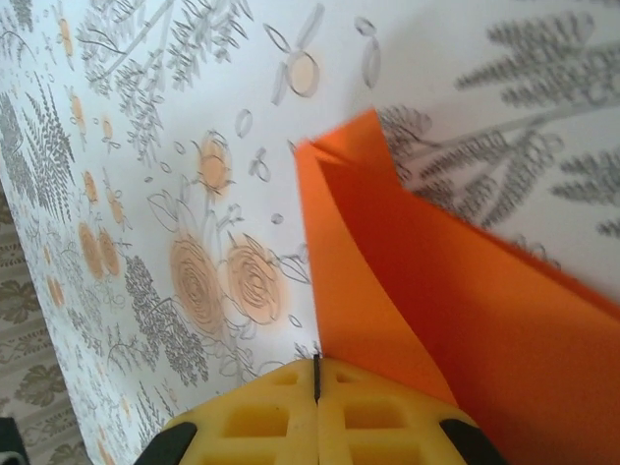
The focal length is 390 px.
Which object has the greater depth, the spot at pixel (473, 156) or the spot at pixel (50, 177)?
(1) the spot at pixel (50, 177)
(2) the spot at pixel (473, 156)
(1)
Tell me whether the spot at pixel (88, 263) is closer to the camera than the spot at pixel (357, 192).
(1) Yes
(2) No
(2)
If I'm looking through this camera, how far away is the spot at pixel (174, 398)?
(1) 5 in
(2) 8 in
(2)
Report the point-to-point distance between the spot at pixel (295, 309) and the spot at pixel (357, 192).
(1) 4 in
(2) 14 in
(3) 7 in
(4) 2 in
(4)
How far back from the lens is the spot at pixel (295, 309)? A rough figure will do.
4 in
